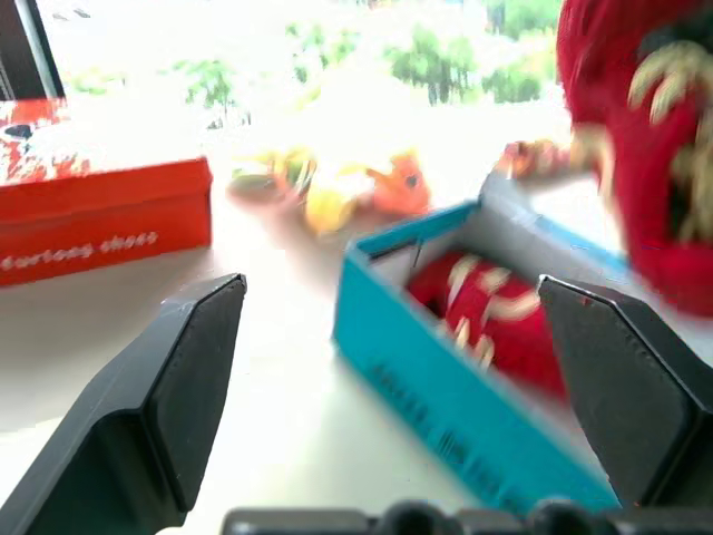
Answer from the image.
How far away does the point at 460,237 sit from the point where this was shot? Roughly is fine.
about 0.34 m
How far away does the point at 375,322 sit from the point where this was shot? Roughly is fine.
about 0.25 m
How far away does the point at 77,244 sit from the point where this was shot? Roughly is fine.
about 0.33 m
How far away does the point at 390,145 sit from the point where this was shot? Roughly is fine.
about 0.40 m
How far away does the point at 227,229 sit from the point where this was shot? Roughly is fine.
about 0.39 m
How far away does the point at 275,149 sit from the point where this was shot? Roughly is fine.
about 0.42 m
